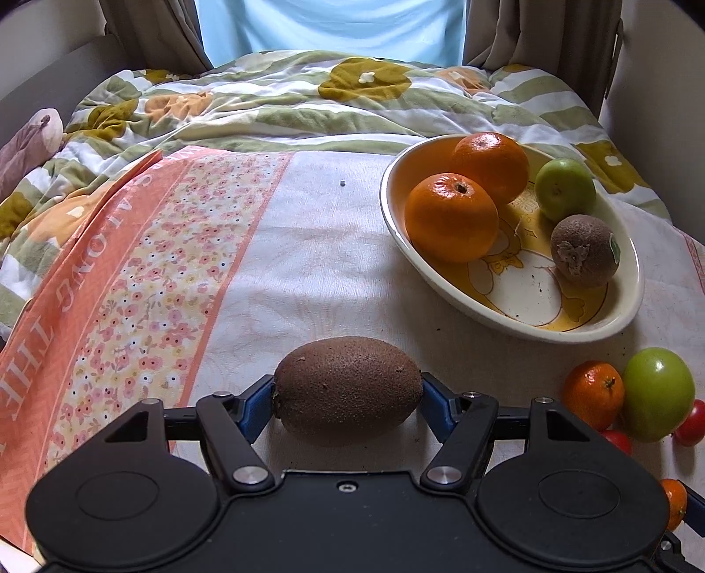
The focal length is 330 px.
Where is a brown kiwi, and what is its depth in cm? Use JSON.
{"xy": [343, 390], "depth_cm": 11.9}
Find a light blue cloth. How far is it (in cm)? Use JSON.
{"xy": [410, 30], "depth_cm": 98.1}
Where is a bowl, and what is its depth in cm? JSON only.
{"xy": [515, 291], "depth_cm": 18.6}
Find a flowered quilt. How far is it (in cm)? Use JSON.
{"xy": [272, 100], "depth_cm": 73.8}
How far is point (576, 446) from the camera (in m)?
0.06
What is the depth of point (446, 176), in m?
0.18
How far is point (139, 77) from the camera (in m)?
0.85
